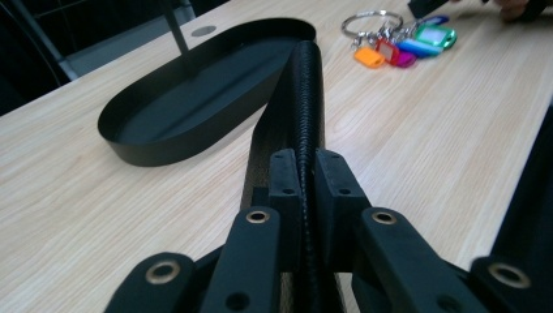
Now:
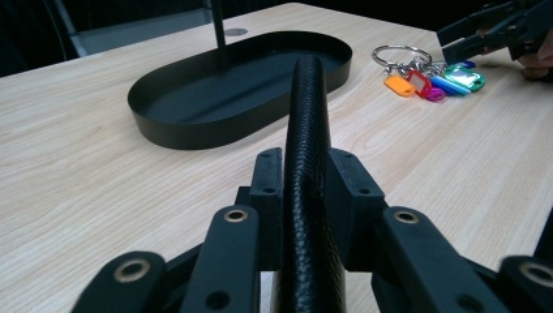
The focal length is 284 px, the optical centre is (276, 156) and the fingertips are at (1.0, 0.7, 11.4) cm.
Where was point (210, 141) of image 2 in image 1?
[182, 153]
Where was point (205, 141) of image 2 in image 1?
[177, 154]
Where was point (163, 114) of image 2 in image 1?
[138, 132]
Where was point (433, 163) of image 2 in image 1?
[404, 136]
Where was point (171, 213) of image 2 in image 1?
[150, 232]
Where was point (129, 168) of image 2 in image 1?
[110, 194]
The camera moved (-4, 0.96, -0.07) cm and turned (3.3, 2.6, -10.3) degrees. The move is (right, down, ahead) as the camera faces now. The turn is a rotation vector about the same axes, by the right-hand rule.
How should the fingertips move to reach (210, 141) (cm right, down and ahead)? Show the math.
Same point in image 1: (182, 153)
Lens distortion: small
Corrected for the turn = (182, 153) rotated by (-3.3, -2.6, 10.3) degrees = (168, 151)
Disparity in x = 168 - 210 = -42 px
Pixels from centre = 168 - 276 = -108 px
Depth = (focal length · move right - pixels from centre · move ahead) / disparity = (284 · (-4) - (-108) · (-0.07)) / (-42) = (-1136 - 7.56) / (-42) = -1143.56 / (-42) = 27.2 cm
Right of the camera = (x - centre x) · depth / focal length = (210 - 276) · 27.2 / 284 = -6.3 cm
Down from the camera = (y - centre y) · depth / focal length = (141 - 156) · 27.2 / 284 = -1.4 cm
Offset = (right, down, depth) - fingertips = (-6.3, -1.4, 27.2) - (1.0, 0.7, 11.4) = (-7.3, -2.1, 15.8) cm
Between the fingers? no
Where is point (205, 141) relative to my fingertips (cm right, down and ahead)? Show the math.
Same point in image 1: (177, 154)
Lens distortion: small
Corrected for the turn = (177, 154) rotated by (-3.3, -2.6, 10.3) degrees = (163, 151)
Disparity in x = 163 - 205 = -42 px
Pixels from centre = 163 - 276 = -113 px
Depth = (focal length · move right - pixels from centre · move ahead) / disparity = (284 · (-4) - (-113) · (-0.07)) / (-42) = (-1136 - 7.91) / (-42) = -1143.91 / (-42) = 27.2 cm
Right of the camera = (x - centre x) · depth / focal length = (205 - 276) · 27.2 / 284 = -6.8 cm
Down from the camera = (y - centre y) · depth / focal length = (141 - 156) · 27.2 / 284 = -1.4 cm
Offset = (right, down, depth) - fingertips = (-6.8, -1.4, 27.2) - (1.0, 0.7, 11.4) = (-7.8, -2.1, 15.8) cm
Between the fingers? no
